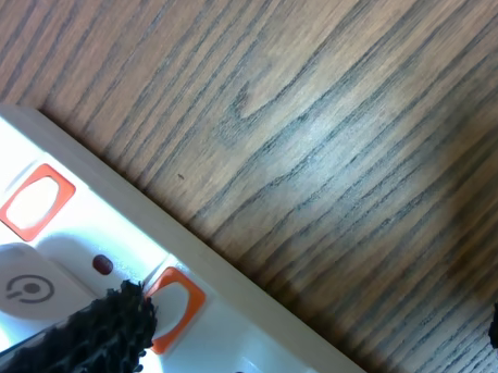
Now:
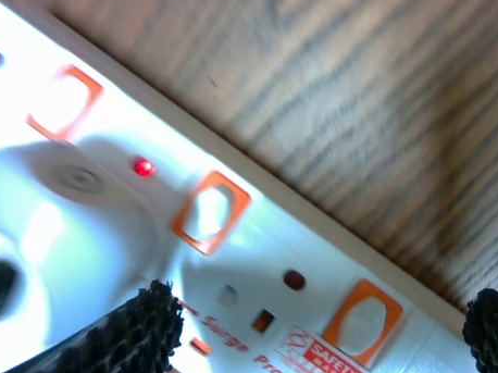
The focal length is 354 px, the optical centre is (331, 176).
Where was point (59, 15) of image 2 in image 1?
[45, 111]
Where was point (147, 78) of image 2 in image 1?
[120, 170]
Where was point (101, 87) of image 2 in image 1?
[71, 186]
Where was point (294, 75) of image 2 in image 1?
[254, 171]
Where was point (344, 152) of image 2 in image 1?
[302, 245]
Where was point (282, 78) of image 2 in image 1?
[243, 174]
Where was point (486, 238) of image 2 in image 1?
[443, 334]
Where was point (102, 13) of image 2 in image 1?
[84, 111]
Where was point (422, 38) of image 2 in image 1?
[372, 140]
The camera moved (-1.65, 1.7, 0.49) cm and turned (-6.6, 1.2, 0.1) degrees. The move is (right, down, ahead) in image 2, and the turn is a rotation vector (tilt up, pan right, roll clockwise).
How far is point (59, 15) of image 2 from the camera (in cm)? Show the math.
In image 1: (45, 111)
Lens distortion: small
Corrected for the turn = (45, 111) rotated by (6.6, -1.2, -0.1) degrees = (24, 67)
Disparity in y = 67 − 15 = 52 px
Pixels from centre = 67 − 176 = -109 px
Depth = (focal length × move down − pixels from centre × move ahead) / disparity = (354 × 1.7 − (-109) × 0.49) / 52 = (601.8 − (-53.41)) / 52 = 655.21 / 52 = 12.6 cm
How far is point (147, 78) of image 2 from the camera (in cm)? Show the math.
In image 1: (120, 170)
Lens distortion: small
Corrected for the turn = (120, 170) rotated by (6.6, -1.2, -0.1) degrees = (108, 129)
Disparity in y = 129 − 78 = 51 px
Pixels from centre = 129 − 176 = -47 px
Depth = (focal length × move down − pixels from centre × move ahead) / disparity = (354 × 1.7 − (-47) × 0.49) / 51 = (601.8 − (-23.03)) / 51 = 624.83 / 51 = 12.3 cm
